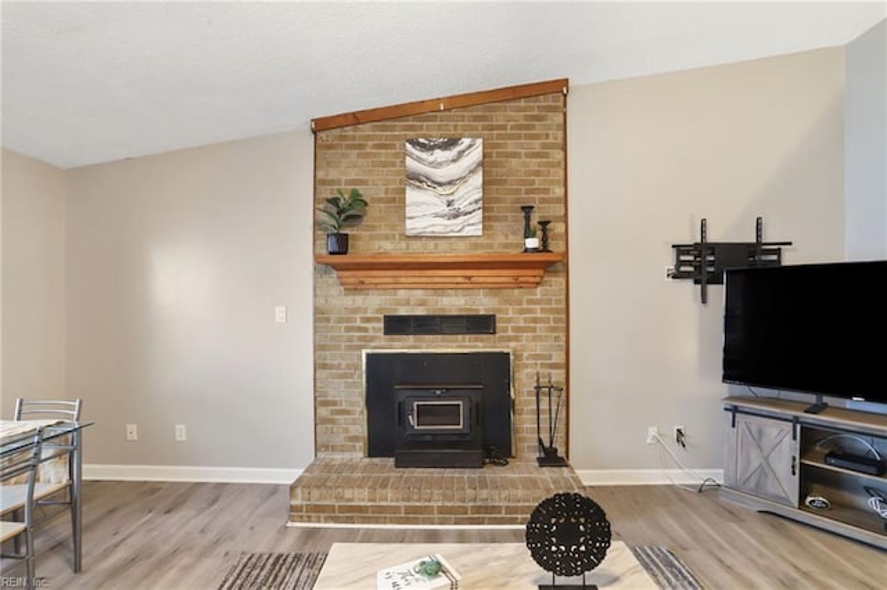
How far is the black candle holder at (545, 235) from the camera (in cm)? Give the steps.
Endpoints: (544, 219), (544, 252)
Actual size ≈ 22.5 cm
Apparent size = 252 − 219 = 33 px
Focal length ≈ 470 px
Distance from the camera = focal length × actual size ÷ apparent size = 470 × 22.5 ÷ 33 = 320.5 cm
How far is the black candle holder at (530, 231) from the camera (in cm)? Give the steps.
Endpoints: (527, 204), (531, 252)
Actual size ≈ 33.1 cm
Apparent size = √((531 − 527)² + (252 − 204)²) = 48 px
Distance from the camera = focal length × actual size ÷ apparent size = 470 × 33.1 ÷ 48 = 324.1 cm
